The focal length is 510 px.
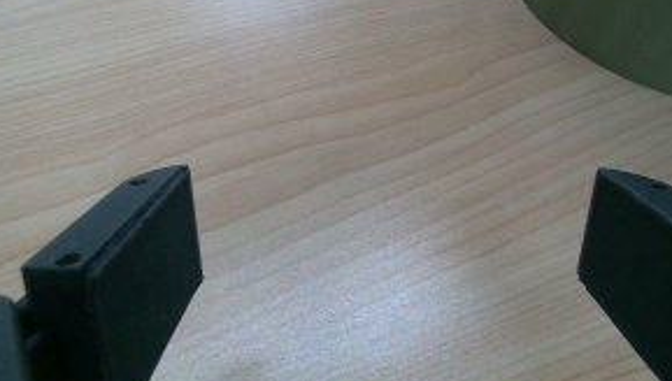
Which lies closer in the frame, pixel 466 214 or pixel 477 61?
pixel 466 214

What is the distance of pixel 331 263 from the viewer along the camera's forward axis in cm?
15.4

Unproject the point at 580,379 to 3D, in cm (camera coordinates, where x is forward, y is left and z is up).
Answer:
(13.6, -6.9, -5.3)

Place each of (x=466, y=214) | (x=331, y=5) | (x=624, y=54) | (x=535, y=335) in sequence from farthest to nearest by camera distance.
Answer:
1. (x=331, y=5)
2. (x=624, y=54)
3. (x=466, y=214)
4. (x=535, y=335)

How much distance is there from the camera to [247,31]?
8.32 inches

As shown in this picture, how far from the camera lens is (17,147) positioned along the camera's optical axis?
0.571 feet

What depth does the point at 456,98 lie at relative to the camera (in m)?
0.195

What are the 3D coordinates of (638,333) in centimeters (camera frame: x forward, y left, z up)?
(8.5, -5.4, -2.5)

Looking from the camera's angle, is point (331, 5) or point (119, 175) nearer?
point (119, 175)

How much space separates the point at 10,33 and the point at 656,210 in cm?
22.8

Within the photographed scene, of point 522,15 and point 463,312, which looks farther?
point 522,15

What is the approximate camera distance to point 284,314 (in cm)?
14.4

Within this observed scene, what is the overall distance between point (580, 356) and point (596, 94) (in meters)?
0.111

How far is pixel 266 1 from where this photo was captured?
0.223 metres

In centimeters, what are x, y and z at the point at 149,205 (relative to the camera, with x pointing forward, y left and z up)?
(8.8, 3.2, -0.3)

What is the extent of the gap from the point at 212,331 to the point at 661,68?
0.192 metres

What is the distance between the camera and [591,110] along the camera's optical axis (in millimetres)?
194

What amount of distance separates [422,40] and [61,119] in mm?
141

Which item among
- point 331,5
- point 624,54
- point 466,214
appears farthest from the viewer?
point 331,5

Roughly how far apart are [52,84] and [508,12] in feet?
0.619

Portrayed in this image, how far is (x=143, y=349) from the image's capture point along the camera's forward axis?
0.082 metres

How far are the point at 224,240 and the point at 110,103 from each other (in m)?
0.072

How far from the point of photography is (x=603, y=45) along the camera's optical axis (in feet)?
0.663
